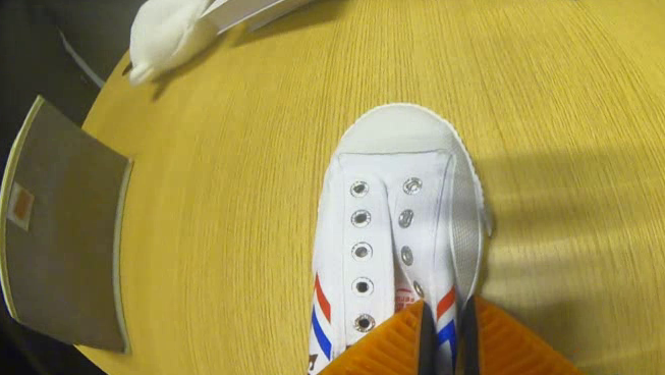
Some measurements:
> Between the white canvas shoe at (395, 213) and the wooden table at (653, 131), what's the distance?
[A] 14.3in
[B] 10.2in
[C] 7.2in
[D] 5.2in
C
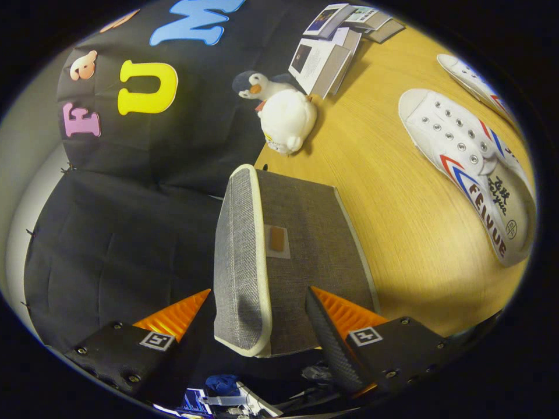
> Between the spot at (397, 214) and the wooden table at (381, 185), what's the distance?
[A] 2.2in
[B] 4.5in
A
